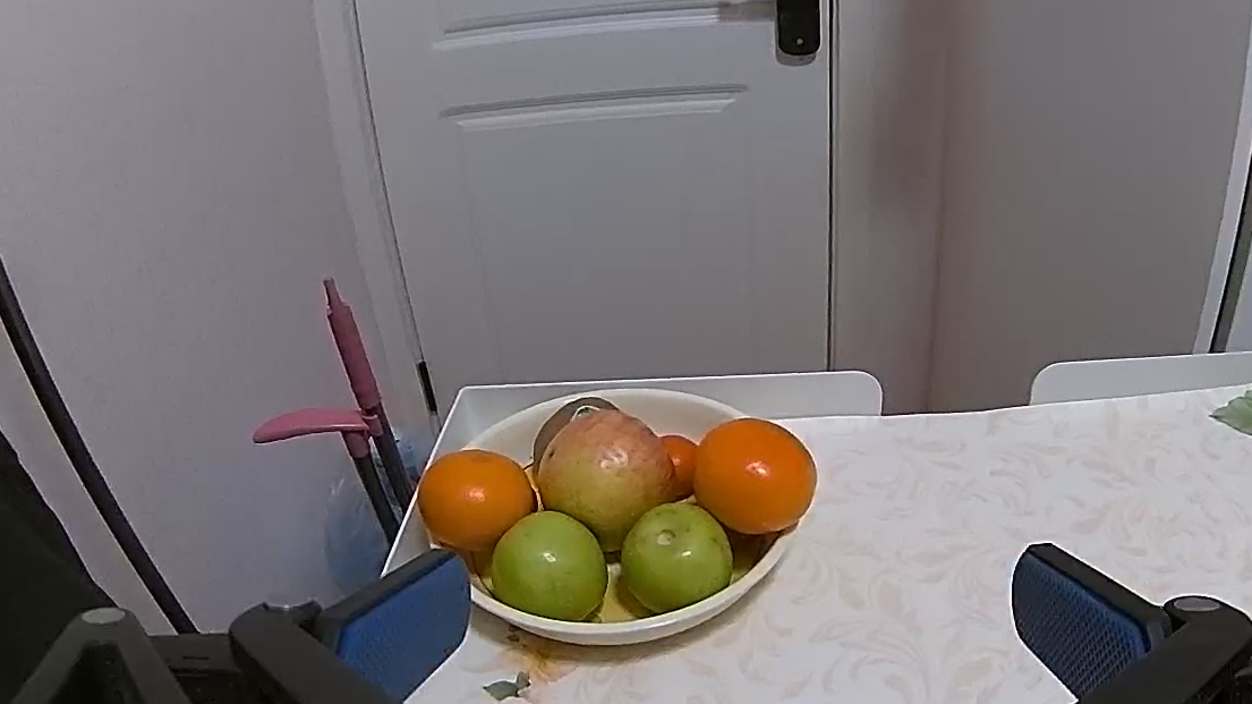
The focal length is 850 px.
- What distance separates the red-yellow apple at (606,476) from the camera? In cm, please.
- 41.0 centimeters
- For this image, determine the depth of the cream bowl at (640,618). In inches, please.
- 16.1 inches
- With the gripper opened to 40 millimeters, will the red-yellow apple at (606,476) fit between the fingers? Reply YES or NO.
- NO
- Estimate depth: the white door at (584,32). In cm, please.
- 124.9 centimeters
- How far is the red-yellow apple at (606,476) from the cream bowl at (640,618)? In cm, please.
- 7.3 centimeters
